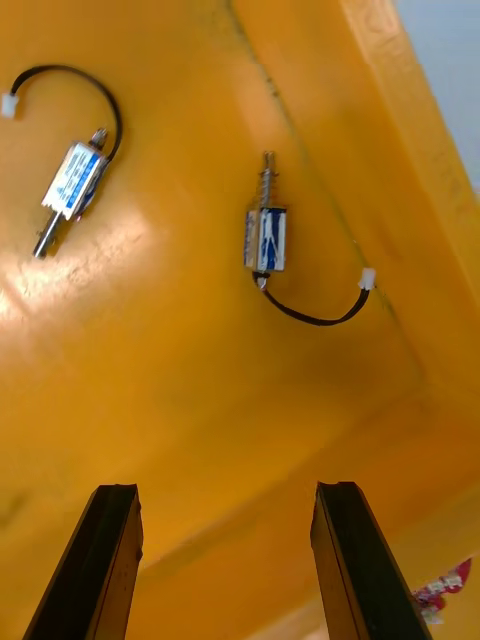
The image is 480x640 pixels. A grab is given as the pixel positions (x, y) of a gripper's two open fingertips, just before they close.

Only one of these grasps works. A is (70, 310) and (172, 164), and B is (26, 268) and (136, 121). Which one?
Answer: B

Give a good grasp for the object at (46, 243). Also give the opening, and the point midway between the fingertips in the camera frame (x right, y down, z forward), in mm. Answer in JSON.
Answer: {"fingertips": [[38, 163], [117, 208]], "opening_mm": 37, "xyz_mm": [-66, -55, 172]}

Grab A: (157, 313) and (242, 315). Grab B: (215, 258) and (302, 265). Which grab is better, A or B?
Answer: B

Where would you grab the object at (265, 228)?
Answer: [[218, 248], [301, 248]]

